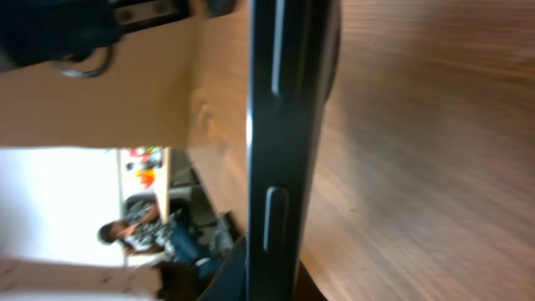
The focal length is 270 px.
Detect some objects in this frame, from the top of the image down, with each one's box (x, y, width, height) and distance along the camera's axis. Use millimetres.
1. orange object: [136, 169, 19, 19]; 2419 mm
2. black office chair: [123, 194, 94, 44]; 2494 mm

